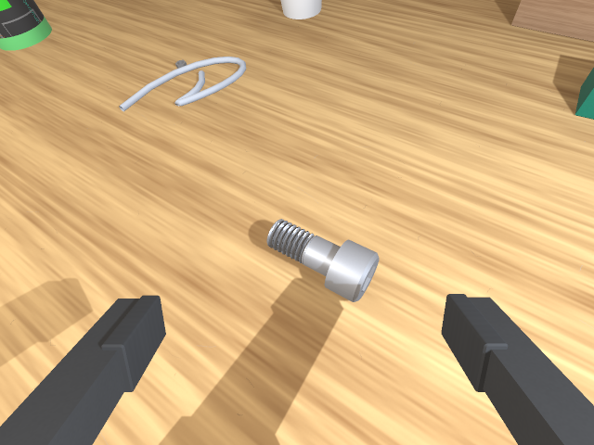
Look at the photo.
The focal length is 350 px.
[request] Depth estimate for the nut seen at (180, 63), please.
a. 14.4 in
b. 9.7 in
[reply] a.
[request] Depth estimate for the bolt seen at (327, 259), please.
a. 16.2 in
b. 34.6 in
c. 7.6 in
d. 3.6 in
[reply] c.
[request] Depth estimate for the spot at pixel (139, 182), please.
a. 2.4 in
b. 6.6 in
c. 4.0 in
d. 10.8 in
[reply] d.
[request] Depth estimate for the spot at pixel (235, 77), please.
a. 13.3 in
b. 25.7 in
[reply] a.
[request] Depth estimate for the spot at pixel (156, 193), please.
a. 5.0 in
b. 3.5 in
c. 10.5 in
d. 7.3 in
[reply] c.
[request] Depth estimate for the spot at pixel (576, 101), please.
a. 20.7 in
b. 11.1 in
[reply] b.
